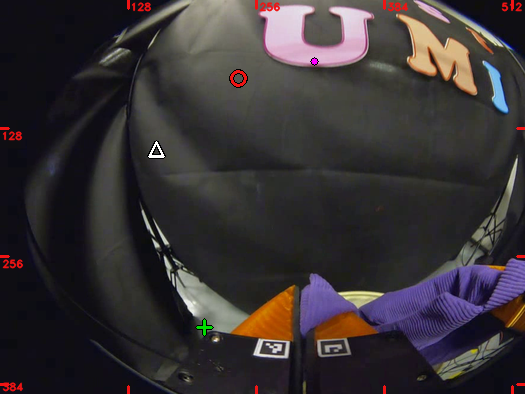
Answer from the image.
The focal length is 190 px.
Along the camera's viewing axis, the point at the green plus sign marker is 58.0 centimeters out.
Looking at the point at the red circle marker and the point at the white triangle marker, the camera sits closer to the point at the red circle marker.
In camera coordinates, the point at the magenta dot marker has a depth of 30.8 centimeters.
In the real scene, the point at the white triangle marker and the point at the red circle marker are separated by 26.6 centimeters, point to point.
